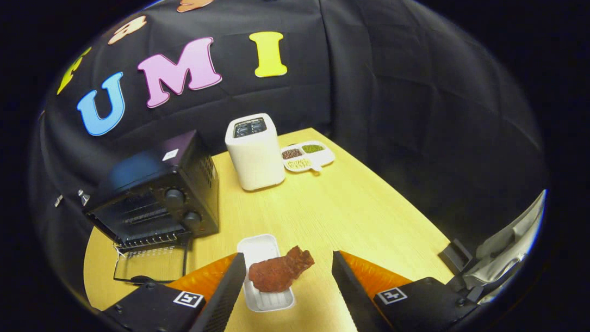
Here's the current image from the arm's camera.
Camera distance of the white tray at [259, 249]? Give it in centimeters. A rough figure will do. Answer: About 27 cm.
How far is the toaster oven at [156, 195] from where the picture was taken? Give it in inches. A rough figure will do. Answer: The depth is 9 in.
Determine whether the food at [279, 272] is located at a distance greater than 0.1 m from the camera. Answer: Yep
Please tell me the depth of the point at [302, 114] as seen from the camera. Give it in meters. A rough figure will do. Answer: Depth: 0.92 m.
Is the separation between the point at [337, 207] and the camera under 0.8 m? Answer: Yep
